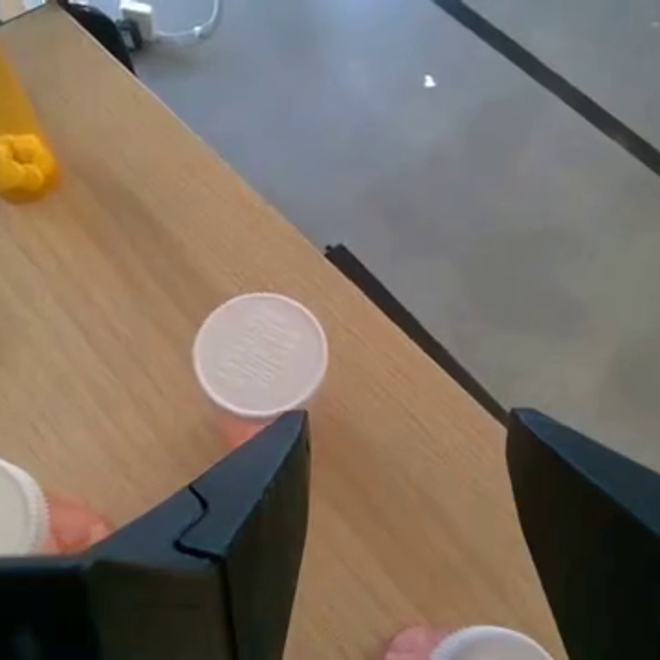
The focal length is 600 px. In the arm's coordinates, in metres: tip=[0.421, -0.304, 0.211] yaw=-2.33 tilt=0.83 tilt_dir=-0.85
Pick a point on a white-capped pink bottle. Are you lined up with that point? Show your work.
White-capped pink bottle: at (259, 354)
Going straight down, the gripper lands at: (377, 499)
Error right in the picture: about -0.031 m
Error up in the picture: about 0.015 m
Picture right, in the arm's axes = (cos(yaw), sin(yaw)) = (cos(-2.33), sin(-2.33)) = (-0.688, -0.725)
Picture up, in the arm's axes = (-sin(yaw), cos(yaw)) = (0.725, -0.688)
Move = error right * picture right + error up * picture up = -0.031 * (-0.688, -0.725) + 0.015 * (0.725, -0.688) = (0.032, 0.012) m
Goal = tip + move = (0.421, -0.304) + (0.032, 0.012) = (0.453, -0.292) m
Distance to move = sqrt(0.032^2 + 0.012^2) = 0.034 m
Lined up (within 0.02 m)? 0.034 >= 0.02, so no
